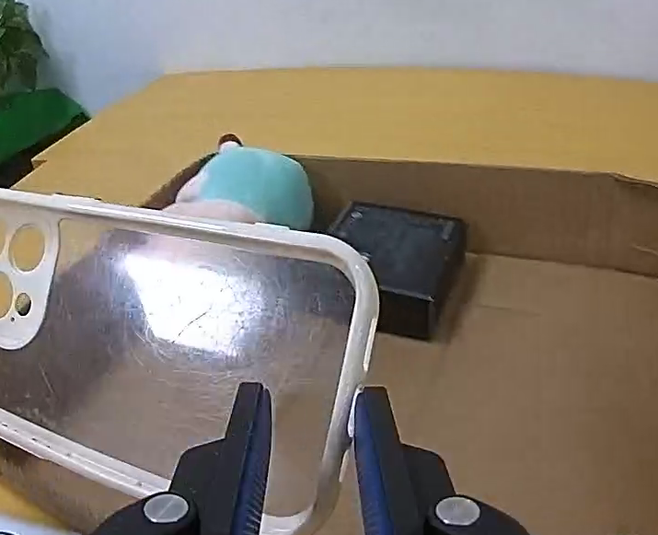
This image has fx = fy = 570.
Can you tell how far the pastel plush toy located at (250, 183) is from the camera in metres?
0.437 meters
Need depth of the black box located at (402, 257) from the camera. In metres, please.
0.411 meters
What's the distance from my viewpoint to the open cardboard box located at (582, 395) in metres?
0.337 meters
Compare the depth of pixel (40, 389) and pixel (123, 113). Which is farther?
pixel (123, 113)
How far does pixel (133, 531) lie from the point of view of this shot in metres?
0.073 meters
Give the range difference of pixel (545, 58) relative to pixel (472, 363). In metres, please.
0.459 meters
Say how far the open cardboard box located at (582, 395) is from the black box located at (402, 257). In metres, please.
0.162 meters
